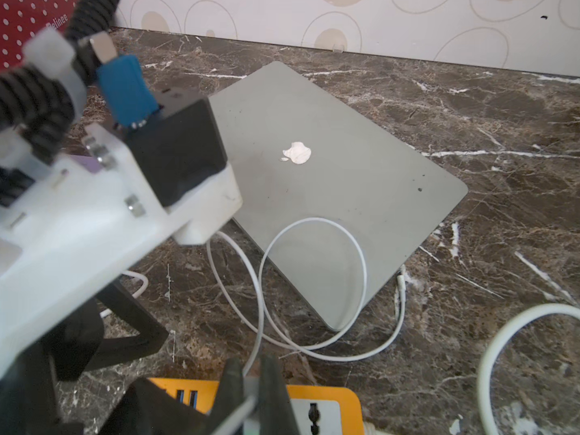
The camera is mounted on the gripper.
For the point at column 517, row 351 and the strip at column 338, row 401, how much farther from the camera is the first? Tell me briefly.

Just about 0.062 m.

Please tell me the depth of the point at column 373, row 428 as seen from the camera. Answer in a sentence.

It's 0.207 m away.

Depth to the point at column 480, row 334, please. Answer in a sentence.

I'd say 0.256 m.

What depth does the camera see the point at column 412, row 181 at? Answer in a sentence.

Its depth is about 0.315 m.

